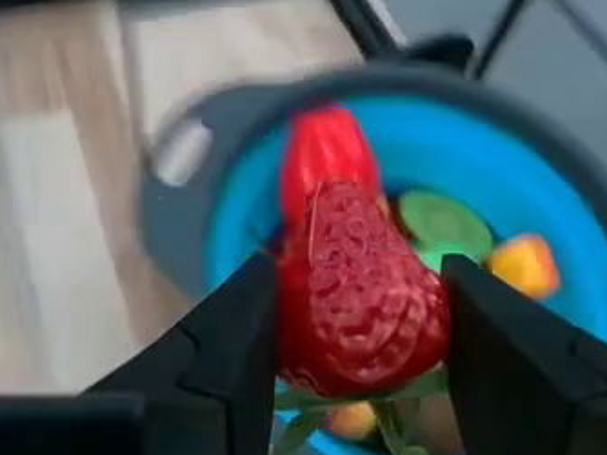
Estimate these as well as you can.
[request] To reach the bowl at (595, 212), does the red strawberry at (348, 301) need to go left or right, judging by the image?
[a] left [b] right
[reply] [b] right
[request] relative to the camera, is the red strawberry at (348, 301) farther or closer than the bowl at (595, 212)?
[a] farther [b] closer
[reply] [b] closer
